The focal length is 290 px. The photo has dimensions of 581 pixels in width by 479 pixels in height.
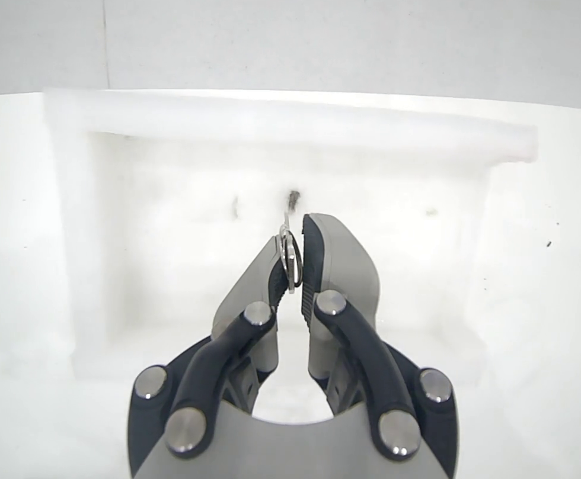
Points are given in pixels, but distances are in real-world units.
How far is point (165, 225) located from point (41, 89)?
11.9cm

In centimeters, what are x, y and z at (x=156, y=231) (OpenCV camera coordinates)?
(-8.7, -0.5, 18.1)

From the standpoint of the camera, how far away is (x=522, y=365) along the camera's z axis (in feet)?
0.781

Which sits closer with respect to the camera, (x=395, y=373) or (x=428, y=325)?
(x=395, y=373)

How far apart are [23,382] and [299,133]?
290 mm

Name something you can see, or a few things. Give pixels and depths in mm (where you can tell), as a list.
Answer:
- white foam tray (290, 111)
- small metal key (290, 257): 109 mm

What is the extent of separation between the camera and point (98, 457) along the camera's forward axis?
242 mm

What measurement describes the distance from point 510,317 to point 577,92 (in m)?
0.183

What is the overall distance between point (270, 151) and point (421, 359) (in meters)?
0.205

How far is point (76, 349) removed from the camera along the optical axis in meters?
0.218

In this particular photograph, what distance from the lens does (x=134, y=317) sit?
0.613 feet

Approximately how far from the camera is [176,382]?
0.075 meters

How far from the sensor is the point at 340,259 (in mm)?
98

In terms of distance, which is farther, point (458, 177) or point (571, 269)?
point (571, 269)

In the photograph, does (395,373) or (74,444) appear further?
(74,444)

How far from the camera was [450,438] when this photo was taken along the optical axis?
0.201 feet

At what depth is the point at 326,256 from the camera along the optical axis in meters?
0.098

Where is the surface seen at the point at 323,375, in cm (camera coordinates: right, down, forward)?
(1.0, 4.5, 9.1)
